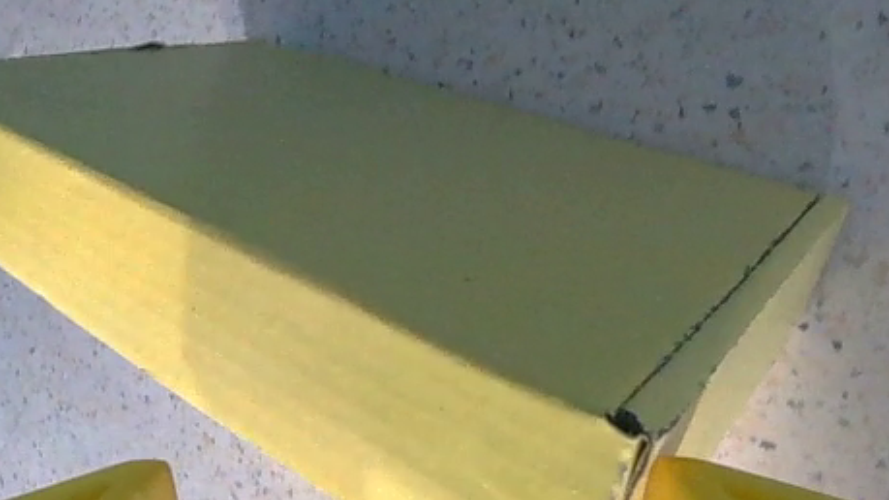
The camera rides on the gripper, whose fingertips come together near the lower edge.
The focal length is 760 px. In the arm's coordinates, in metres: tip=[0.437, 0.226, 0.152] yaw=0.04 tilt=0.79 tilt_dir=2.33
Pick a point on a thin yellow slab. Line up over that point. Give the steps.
Thin yellow slab: at (456, 305)
Going straight down, the gripper lands at: (432, 488)
Error right in the picture: about 0.001 m
Error up in the picture: about 0.024 m
Picture right, in the arm's axes = (cos(yaw), sin(yaw)) = (cos(0.04), sin(0.04)) = (0.999, 0.040)
Picture up, in the arm's axes = (-sin(yaw), cos(yaw)) = (-0.040, 0.999)
Move = error right * picture right + error up * picture up = 0.001 * (0.999, 0.040) + 0.024 * (-0.040, 0.999) = (0.000, 0.024) m
Goal = tip + move = (0.437, 0.226) + (0.000, 0.024) = (0.437, 0.250) m
Distance to move = sqrt(0.000^2 + 0.024^2) = 0.024 m
Lined up to begin with (within 0.02 m)? 0.024 >= 0.02, so no
